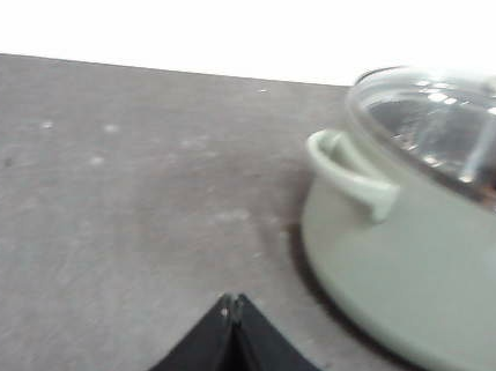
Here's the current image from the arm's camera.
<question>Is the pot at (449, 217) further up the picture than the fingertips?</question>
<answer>Yes.</answer>
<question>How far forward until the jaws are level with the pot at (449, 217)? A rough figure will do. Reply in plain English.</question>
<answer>The remaining forward travel before the fingers are even with the pot is 0.15 metres.</answer>
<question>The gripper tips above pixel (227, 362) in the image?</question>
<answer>Yes.</answer>
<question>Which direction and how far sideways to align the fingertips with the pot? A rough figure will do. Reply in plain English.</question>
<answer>Relative to the jaws, the side-to-side position of the pot is 0.12 metres right.</answer>
